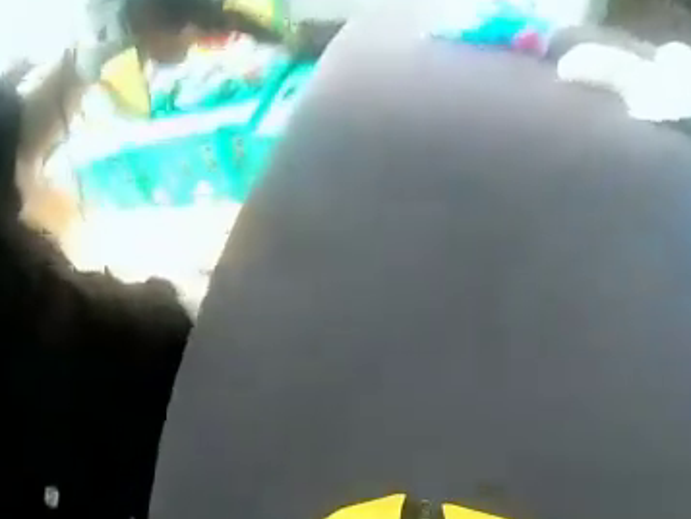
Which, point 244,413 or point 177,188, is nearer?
point 244,413

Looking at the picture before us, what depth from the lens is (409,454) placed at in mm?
149

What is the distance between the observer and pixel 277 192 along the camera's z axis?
25.8 centimetres

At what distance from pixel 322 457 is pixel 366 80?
306mm

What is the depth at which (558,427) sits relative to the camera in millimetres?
143

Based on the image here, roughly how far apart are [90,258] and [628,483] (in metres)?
1.729

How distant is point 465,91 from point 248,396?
0.923ft

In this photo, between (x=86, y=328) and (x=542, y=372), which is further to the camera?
(x=86, y=328)

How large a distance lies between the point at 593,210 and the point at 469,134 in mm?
103

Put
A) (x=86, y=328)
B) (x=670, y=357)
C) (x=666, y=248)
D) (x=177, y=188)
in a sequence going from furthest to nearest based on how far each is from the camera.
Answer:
(x=177, y=188) → (x=86, y=328) → (x=666, y=248) → (x=670, y=357)

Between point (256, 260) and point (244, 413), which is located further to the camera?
point (256, 260)

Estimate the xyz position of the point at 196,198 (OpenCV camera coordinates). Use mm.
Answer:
(-542, -226, 1404)

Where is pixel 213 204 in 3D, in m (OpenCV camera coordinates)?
(-0.474, -0.202, 1.408)

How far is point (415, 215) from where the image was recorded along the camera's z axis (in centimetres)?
22.9

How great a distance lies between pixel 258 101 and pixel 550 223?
1.191m

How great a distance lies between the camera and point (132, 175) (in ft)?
4.441

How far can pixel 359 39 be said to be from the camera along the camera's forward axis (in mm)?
411

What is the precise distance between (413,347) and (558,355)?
0.220 feet

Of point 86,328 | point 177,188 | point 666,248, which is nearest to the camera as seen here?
point 666,248

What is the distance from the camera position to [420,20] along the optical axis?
1.286ft

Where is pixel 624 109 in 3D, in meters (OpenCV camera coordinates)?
(0.239, -0.146, 0.289)

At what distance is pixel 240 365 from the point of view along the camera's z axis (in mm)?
186

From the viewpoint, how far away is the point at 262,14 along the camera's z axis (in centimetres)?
18.7
